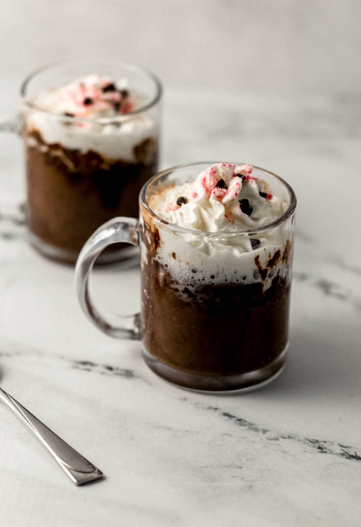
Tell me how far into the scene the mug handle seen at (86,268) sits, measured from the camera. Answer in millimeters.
About 572 millimeters
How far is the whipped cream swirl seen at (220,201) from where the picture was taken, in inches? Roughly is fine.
About 21 inches
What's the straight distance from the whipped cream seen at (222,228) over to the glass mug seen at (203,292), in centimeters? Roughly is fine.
About 3 centimeters
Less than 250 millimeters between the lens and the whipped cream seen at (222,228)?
No
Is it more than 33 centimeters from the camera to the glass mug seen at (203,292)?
Yes
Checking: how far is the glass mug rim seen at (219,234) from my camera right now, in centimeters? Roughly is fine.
About 51 centimeters
